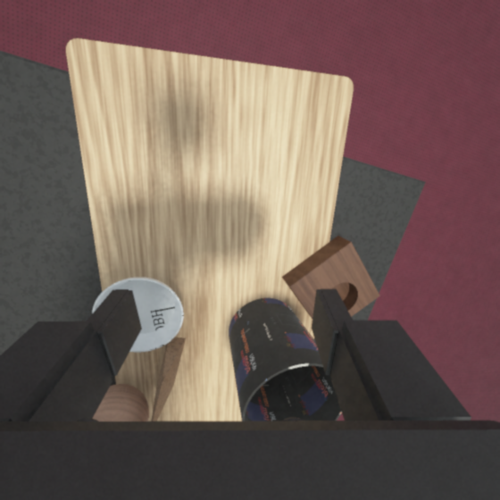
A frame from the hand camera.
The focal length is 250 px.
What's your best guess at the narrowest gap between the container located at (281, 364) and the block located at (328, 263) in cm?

About 1 cm.

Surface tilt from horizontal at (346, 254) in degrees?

About 0°.

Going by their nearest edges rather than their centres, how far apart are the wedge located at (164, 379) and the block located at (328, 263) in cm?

About 11 cm.

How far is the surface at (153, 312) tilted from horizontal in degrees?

About 0°.

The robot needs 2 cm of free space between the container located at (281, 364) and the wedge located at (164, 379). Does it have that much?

Yes.

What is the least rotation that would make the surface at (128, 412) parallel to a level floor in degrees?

About 65°.

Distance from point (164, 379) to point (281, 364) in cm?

About 10 cm.

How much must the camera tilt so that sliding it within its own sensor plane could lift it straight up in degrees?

About 68°.

